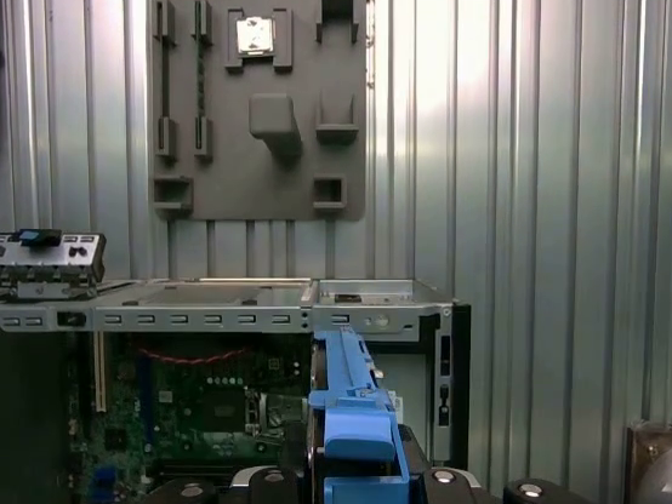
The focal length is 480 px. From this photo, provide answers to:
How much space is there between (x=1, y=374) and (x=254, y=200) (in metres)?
0.254

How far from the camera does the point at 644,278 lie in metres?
0.482

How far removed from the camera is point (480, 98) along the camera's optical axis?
47.3 centimetres

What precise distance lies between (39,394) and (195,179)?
0.786 ft

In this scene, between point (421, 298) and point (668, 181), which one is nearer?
point (421, 298)

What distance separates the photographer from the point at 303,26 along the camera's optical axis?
1.506 ft

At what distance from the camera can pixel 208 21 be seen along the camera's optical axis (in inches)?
17.52

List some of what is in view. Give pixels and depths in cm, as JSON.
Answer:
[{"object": "disk", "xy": [349, 418], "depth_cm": 12.8}, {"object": "board", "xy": [199, 411], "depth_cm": 46.4}, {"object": "grey plate", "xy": [258, 108], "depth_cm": 32.6}]

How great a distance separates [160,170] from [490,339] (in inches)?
14.39

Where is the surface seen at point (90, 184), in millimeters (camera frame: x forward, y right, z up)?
(475, -248, 68)

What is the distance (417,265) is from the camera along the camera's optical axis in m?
0.479

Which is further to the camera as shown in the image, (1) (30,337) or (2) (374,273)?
(2) (374,273)

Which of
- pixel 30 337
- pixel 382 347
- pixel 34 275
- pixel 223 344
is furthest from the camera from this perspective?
pixel 223 344

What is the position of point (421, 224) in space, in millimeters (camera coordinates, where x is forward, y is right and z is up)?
(478, 84, 27)

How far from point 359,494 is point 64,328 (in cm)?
26.4

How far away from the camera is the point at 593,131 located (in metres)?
0.475

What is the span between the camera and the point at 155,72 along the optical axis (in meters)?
0.453

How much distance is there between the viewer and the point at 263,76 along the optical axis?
1.512 feet
